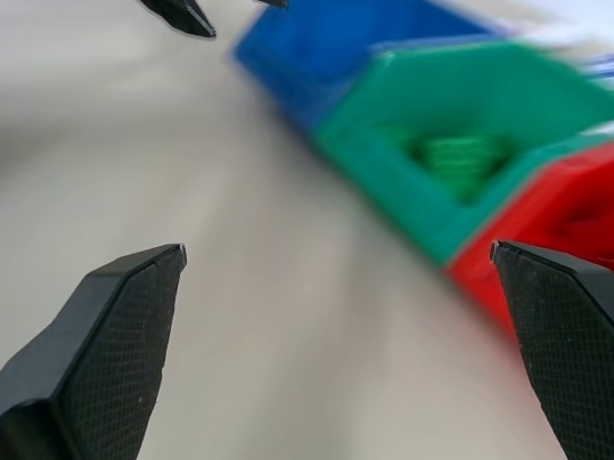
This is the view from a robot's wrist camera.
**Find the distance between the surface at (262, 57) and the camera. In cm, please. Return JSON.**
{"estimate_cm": 32}

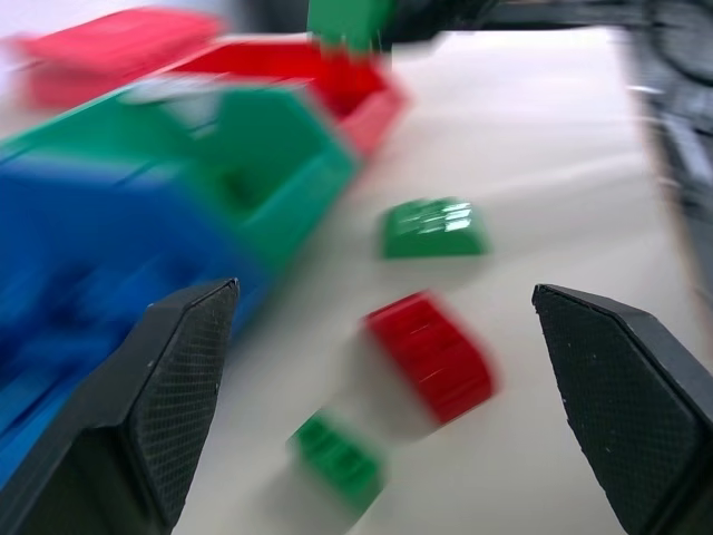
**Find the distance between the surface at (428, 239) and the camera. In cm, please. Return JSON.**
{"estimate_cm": 26}

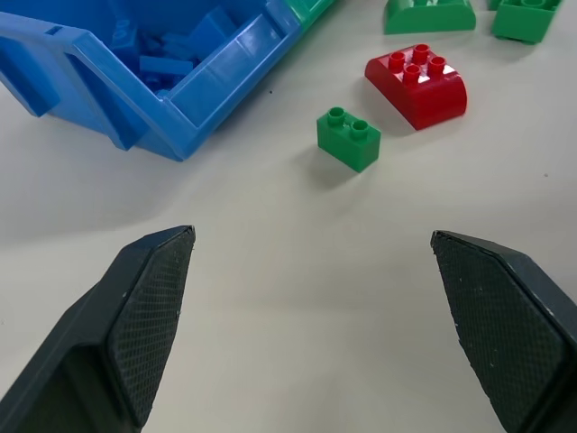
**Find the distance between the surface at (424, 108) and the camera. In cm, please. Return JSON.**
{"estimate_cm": 20}

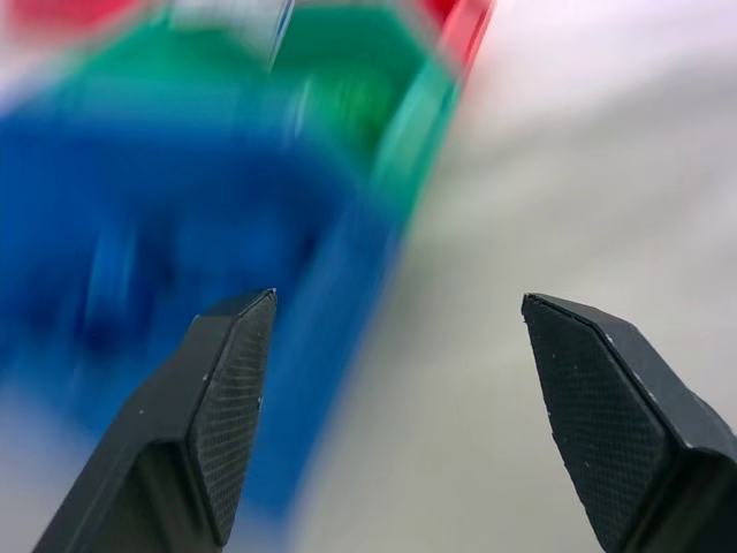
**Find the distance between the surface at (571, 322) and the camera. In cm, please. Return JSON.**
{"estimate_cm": 8}

